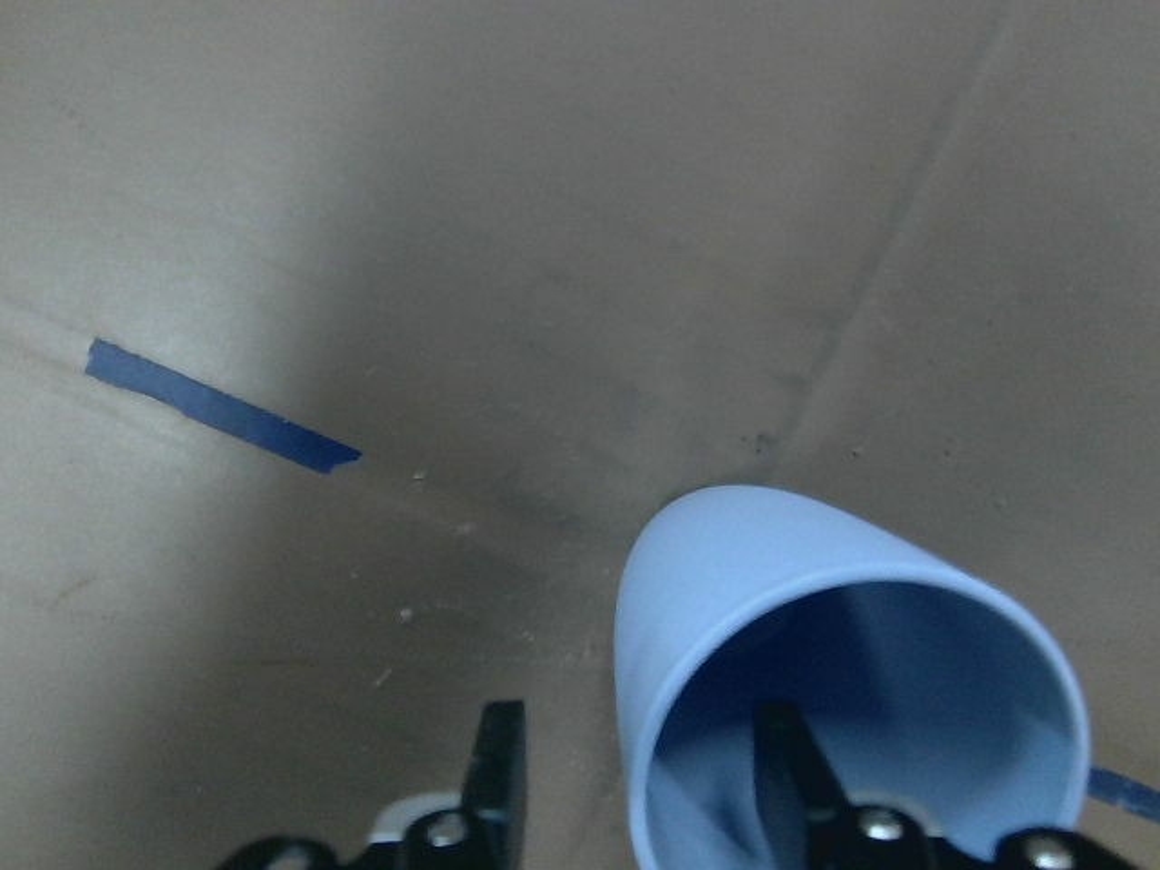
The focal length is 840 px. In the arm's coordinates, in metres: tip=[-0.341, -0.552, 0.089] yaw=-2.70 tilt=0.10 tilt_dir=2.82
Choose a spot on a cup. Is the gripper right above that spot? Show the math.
Cup: at (840, 647)
Where the gripper would land: (638, 698)
Error right in the picture ~ 0.060 m
Error up in the picture ~ -0.011 m (as if seen from straight overhead; perspective puts the point's pixel above the landing spot)
Picture right, in the arm's axes = (cos(yaw), sin(yaw)) = (cos(-2.70), sin(-2.70)) = (-0.904, -0.427)
Picture up, in the arm's axes = (-sin(yaw), cos(yaw)) = (0.427, -0.904)
Move = error right * picture right + error up * picture up = 0.060 * (-0.904, -0.427) + (-0.011) * (0.427, -0.904) = (-0.059, -0.016) m
Target = tip + move = (-0.341, -0.552) + (-0.059, -0.016) = (-0.400, -0.568) m
Distance to move = sqrt((-0.059)**2 + (-0.016)**2) = 0.061 m
Lined up (within 0.02 m)? 0.061 >= 0.02, so no
